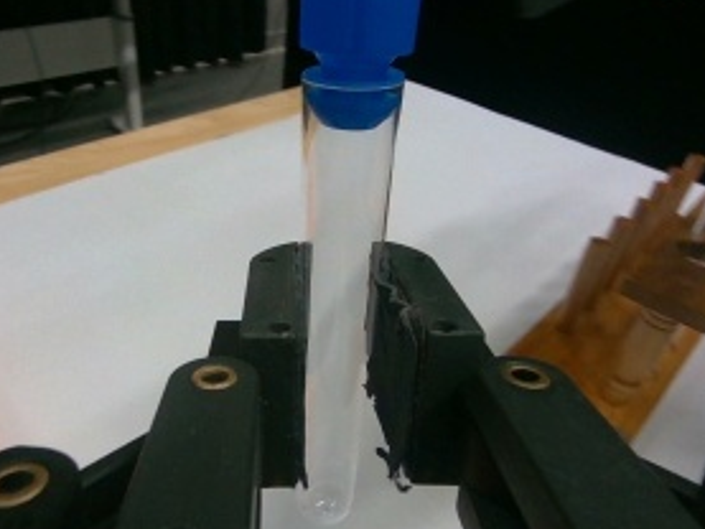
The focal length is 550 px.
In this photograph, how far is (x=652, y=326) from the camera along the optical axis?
251 millimetres

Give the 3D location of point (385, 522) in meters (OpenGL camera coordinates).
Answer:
(0.013, -0.105, -0.226)

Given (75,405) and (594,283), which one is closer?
(75,405)

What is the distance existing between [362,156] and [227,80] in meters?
2.53

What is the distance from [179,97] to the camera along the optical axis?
218.7 cm

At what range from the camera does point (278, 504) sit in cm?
22.4

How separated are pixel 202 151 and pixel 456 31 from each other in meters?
0.82

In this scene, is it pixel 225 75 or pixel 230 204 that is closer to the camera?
pixel 230 204

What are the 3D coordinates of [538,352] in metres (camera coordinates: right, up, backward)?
(0.096, -0.046, -0.303)

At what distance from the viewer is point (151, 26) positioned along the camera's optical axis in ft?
7.14

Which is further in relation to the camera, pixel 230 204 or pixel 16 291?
pixel 230 204

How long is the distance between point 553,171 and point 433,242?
0.611 feet

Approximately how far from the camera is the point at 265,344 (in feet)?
0.25

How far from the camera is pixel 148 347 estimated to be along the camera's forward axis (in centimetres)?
28.1

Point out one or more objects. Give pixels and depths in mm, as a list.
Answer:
- blue screw cap (360,19): 61 mm

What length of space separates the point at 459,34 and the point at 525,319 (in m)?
0.93

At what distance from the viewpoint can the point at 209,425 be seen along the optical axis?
0.06m

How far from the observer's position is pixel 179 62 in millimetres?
2355
